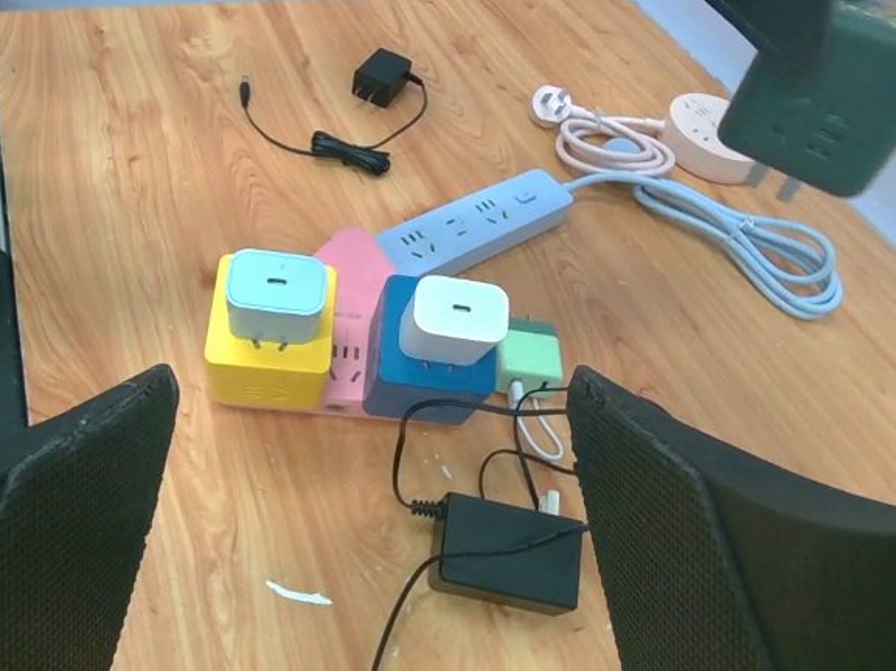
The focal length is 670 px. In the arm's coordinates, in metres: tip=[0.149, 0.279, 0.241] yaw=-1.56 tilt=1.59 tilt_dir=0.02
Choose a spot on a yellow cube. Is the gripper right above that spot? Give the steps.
Yellow cube: at (260, 375)
Going straight down, the gripper lands at: (292, 646)
Error right in the picture ≈ -0.032 m
Error up in the picture ≈ 0.098 m
Picture right, in the arm's axes = (cos(yaw), sin(yaw)) = (cos(-1.56), sin(-1.56)) = (0.011, -1.000)
Picture up, in the arm's axes = (-sin(yaw), cos(yaw)) = (1.000, 0.011)
Move = error right * picture right + error up * picture up = -0.032 * (0.011, -1.000) + 0.098 * (1.000, 0.011) = (0.098, 0.033) m
Goal = tip + move = (0.149, 0.279) + (0.098, 0.033) = (0.247, 0.312) m
Length of the move = sqrt(0.098^2 + 0.033^2) = 0.103 m
Lined up (within 0.02 m)? 0.103 >= 0.02, so no
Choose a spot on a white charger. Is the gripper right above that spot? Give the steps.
White charger: at (455, 312)
Going straight down, the gripper lands at: (292, 646)
Error right in the picture ≈ 0.049 m
Error up in the picture ≈ 0.105 m
Picture right, in the arm's axes = (cos(yaw), sin(yaw)) = (cos(-1.56), sin(-1.56)) = (0.011, -1.000)
Picture up, in the arm's axes = (-sin(yaw), cos(yaw)) = (1.000, 0.011)
Move = error right * picture right + error up * picture up = 0.049 * (0.011, -1.000) + 0.105 * (1.000, 0.011) = (0.106, -0.048) m
Goal = tip + move = (0.149, 0.279) + (0.106, -0.048) = (0.255, 0.231) m
Length of the move = sqrt(0.106^2 + (-0.048)^2) = 0.116 m
Lined up (within 0.02 m)? 0.116 >= 0.02, so no
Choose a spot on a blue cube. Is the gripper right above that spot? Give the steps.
Blue cube: at (406, 382)
Going straight down, the gripper lands at: (292, 646)
Error right in the picture ≈ 0.037 m
Error up in the picture ≈ 0.098 m
Picture right, in the arm's axes = (cos(yaw), sin(yaw)) = (cos(-1.56), sin(-1.56)) = (0.011, -1.000)
Picture up, in the arm's axes = (-sin(yaw), cos(yaw)) = (1.000, 0.011)
Move = error right * picture right + error up * picture up = 0.037 * (0.011, -1.000) + 0.098 * (1.000, 0.011) = (0.098, -0.036) m
Goal = tip + move = (0.149, 0.279) + (0.098, -0.036) = (0.247, 0.243) m
Length of the move = sqrt(0.098^2 + (-0.036)^2) = 0.104 m
Lined up (within 0.02 m)? 0.104 >= 0.02, so no
